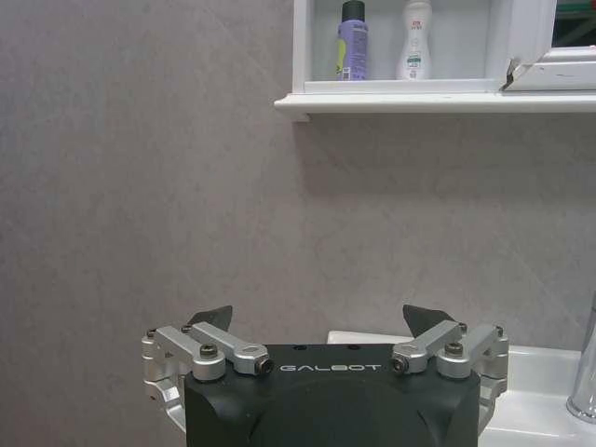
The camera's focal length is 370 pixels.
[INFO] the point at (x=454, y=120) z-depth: 581 mm
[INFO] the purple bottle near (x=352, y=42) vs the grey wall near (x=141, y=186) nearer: the purple bottle
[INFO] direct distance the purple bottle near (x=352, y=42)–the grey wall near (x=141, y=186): 456 mm
